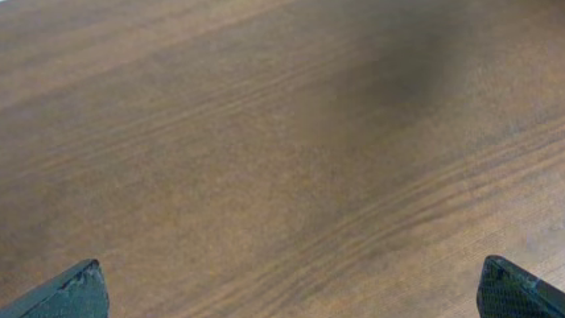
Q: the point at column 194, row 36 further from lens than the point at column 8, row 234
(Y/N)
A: Y
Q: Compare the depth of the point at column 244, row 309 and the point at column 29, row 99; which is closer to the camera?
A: point at column 244, row 309
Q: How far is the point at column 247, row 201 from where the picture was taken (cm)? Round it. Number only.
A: 36
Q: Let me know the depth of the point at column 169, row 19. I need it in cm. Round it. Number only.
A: 45
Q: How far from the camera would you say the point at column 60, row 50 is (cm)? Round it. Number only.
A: 43
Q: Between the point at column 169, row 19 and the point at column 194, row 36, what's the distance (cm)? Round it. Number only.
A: 4
